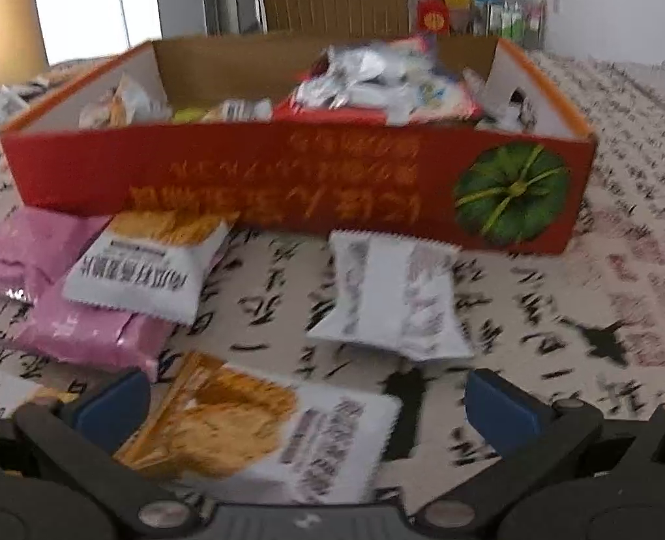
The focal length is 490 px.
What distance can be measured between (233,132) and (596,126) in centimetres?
35.8

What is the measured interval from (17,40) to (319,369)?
2.292ft

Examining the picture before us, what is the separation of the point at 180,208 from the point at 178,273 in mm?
71

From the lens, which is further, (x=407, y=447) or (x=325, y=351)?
(x=325, y=351)

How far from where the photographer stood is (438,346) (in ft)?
0.594

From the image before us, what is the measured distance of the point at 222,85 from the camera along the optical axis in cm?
42.3

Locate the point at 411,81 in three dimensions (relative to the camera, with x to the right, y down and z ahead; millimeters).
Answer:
(38, -88, 212)

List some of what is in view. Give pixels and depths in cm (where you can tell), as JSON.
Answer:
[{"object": "orange snack bag", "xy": [256, 430]}, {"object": "white pack", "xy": [390, 293], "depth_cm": 20.1}, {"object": "part-filled red box", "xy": [295, 185], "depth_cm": 22.9}]

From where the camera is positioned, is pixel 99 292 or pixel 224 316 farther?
pixel 224 316

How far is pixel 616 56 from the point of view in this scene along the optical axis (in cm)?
115.0

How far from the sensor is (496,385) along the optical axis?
114mm

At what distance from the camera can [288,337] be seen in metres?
0.202

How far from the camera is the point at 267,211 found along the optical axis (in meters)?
0.241

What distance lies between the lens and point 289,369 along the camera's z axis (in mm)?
188

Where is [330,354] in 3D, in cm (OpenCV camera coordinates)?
(-0.1, 3.4, 19.4)

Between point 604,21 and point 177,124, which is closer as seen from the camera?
point 177,124

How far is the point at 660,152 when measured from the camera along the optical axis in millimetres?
358

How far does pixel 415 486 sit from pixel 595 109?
17.70 inches
